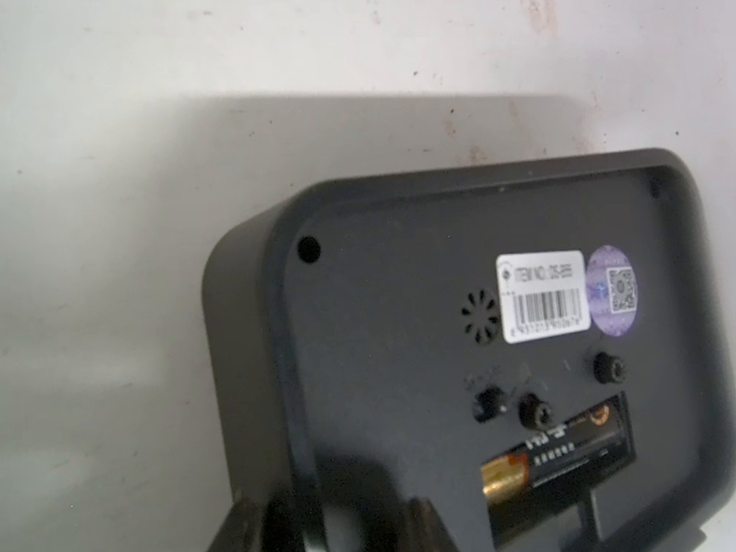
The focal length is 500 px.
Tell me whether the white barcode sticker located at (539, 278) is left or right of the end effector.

For the white barcode sticker located at (539, 278), it's right.

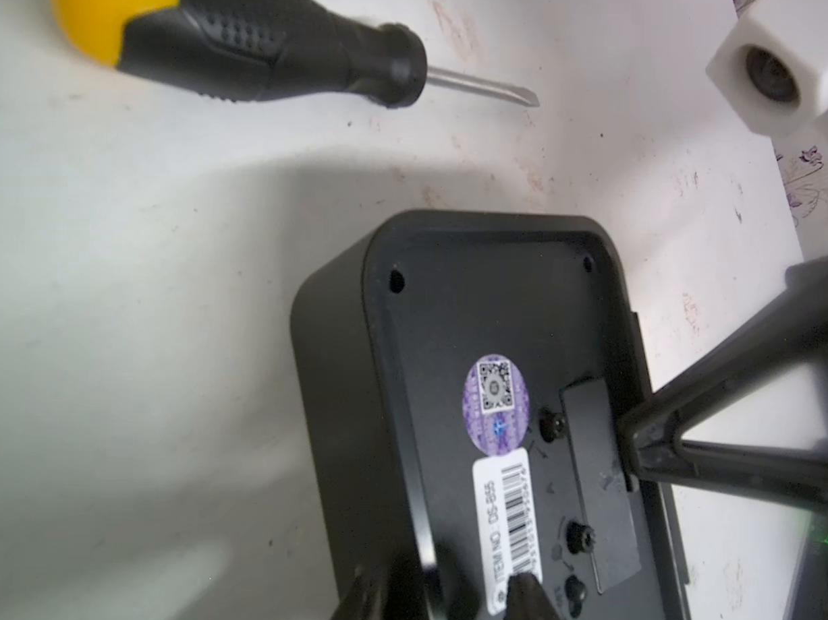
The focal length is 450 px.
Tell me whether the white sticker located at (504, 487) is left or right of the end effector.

For the white sticker located at (504, 487), it's right.

